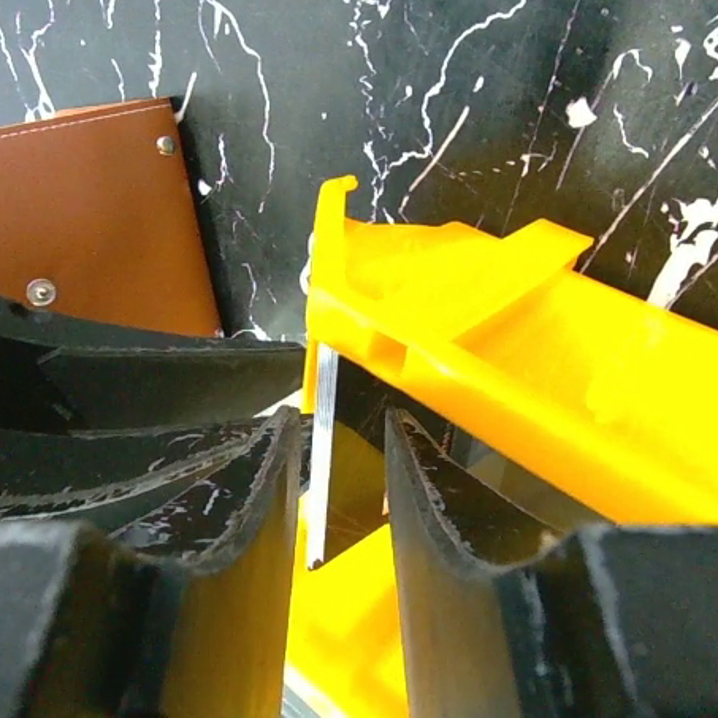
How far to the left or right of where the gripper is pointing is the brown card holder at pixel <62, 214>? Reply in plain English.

9.3 cm left to line up with the brown card holder at pixel <62, 214>.

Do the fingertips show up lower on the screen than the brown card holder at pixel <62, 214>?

Yes.

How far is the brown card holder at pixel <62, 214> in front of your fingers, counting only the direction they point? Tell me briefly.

Looks like 8.2 cm.

